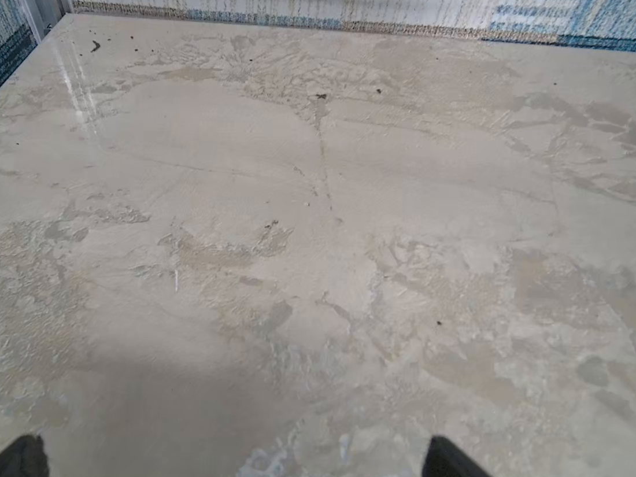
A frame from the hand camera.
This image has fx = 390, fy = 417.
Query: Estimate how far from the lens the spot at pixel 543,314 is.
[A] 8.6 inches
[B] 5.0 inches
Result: [A]
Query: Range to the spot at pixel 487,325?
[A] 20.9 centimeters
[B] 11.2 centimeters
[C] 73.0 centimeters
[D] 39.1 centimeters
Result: [A]
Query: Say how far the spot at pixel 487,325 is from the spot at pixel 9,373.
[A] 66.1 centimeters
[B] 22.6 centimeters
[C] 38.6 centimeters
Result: [B]
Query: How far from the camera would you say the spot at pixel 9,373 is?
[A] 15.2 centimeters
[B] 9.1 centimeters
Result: [A]
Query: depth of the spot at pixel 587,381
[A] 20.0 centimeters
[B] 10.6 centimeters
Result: [A]
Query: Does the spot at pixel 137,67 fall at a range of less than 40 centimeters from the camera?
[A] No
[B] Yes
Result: [B]
